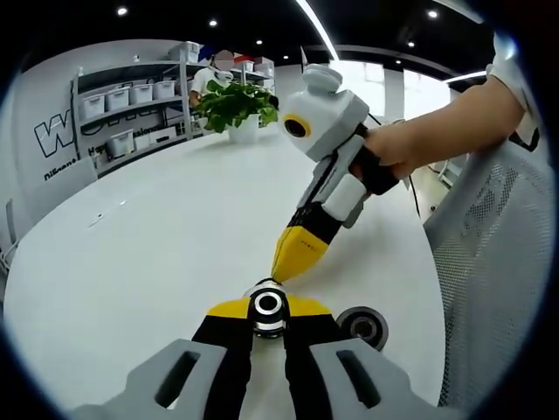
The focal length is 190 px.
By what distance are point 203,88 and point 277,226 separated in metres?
1.622

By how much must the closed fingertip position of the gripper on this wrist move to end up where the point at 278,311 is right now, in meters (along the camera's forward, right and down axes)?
(0.000, -0.002, 0.008)

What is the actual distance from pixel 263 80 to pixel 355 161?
485.9 centimetres

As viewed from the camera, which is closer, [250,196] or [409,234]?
[409,234]

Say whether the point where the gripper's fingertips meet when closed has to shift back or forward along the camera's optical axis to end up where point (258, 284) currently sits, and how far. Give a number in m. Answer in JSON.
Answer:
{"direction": "forward", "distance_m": 0.024}

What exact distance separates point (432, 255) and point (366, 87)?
5786 mm

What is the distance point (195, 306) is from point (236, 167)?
14.97 inches

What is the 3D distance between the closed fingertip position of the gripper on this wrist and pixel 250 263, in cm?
7.2

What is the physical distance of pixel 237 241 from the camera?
0.689 ft

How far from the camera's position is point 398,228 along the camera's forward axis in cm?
21.7

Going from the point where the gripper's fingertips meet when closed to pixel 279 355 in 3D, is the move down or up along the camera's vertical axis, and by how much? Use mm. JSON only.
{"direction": "down", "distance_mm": 40}

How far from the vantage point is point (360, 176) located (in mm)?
146

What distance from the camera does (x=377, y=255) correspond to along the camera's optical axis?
0.589 feet

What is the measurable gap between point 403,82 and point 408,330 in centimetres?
615.0

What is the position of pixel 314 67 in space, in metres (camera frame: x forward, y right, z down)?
(0.126, 0.035, -0.132)

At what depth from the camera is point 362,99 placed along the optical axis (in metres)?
4.159

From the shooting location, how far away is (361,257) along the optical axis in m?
0.180

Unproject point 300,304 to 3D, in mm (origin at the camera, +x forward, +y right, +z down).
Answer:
(97, 14, 52)

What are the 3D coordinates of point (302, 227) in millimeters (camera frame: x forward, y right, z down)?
(131, 18, 9)

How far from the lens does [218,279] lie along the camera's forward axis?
0.536ft

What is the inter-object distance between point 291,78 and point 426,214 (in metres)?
5.232

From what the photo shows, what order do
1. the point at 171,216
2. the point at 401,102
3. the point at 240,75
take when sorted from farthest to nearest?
the point at 401,102 > the point at 240,75 > the point at 171,216

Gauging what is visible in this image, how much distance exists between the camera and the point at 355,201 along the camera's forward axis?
0.124 metres

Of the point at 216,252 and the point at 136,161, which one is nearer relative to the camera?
the point at 216,252

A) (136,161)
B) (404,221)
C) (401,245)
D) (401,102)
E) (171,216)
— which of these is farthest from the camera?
(401,102)

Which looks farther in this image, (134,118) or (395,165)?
(134,118)

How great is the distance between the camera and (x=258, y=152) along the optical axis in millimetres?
589
